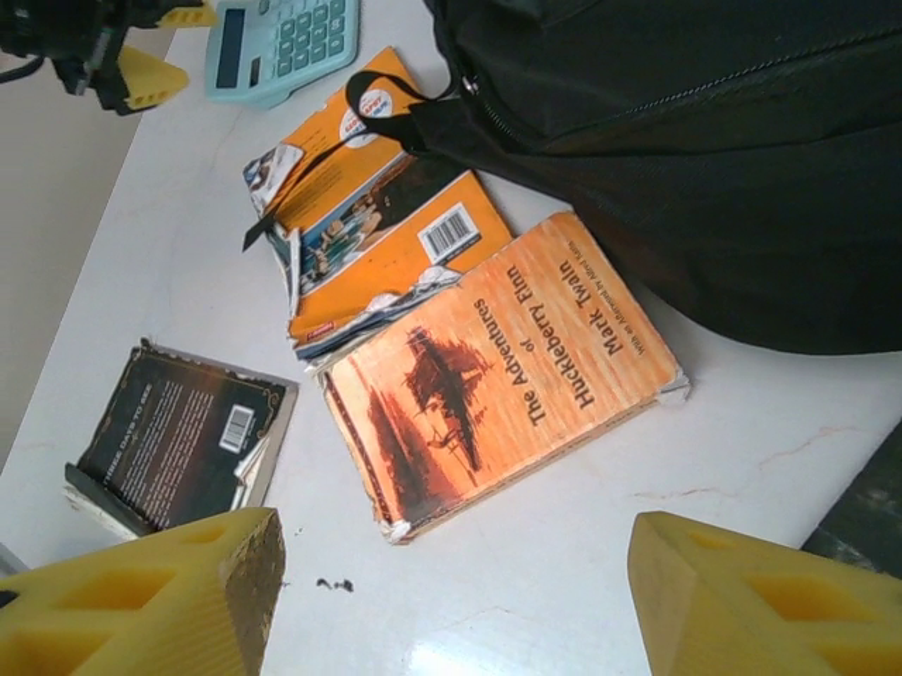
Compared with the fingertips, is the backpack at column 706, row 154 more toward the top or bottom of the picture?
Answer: top
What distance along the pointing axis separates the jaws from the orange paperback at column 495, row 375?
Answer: 17.8 cm
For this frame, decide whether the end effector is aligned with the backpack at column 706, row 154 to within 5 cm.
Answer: no
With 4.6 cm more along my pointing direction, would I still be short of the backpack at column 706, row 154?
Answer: yes
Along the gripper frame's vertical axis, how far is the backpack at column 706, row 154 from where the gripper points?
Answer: up by 4.8 cm
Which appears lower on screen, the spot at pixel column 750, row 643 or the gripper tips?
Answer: the spot at pixel column 750, row 643
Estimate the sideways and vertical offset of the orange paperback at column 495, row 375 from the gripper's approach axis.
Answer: right by 2.1 cm / down by 7.3 cm
